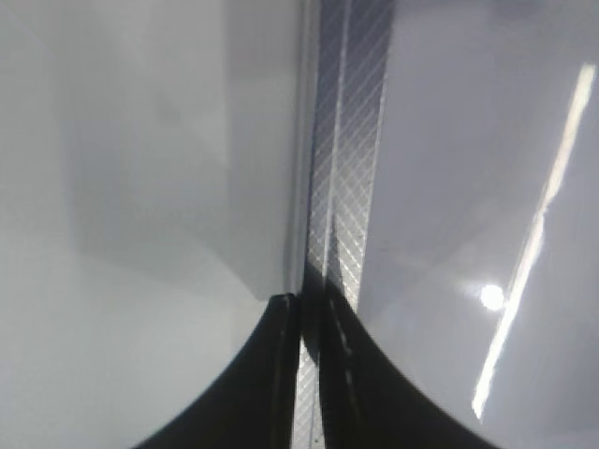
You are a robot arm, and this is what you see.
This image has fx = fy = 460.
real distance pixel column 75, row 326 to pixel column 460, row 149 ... 0.122 m.
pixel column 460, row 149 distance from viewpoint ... 0.126 m.
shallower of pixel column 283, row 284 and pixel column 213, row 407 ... Pixel column 213, row 407.
